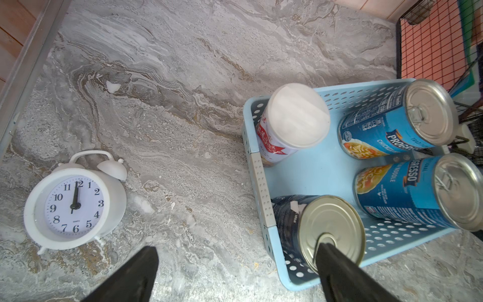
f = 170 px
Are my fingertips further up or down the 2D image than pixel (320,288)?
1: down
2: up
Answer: 2
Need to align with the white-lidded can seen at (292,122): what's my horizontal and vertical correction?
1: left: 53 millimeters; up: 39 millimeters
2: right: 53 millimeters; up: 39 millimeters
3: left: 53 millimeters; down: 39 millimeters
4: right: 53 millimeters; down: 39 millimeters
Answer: 2
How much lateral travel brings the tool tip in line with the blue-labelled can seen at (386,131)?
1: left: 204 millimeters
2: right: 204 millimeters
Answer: 2
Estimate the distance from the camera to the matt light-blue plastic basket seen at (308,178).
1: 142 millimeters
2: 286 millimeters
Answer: 2
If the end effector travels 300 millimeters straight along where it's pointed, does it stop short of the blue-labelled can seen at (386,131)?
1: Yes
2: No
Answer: 2
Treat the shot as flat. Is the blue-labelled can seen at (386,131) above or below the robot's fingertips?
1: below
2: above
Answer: 2
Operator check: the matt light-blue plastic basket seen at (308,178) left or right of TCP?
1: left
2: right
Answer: 2
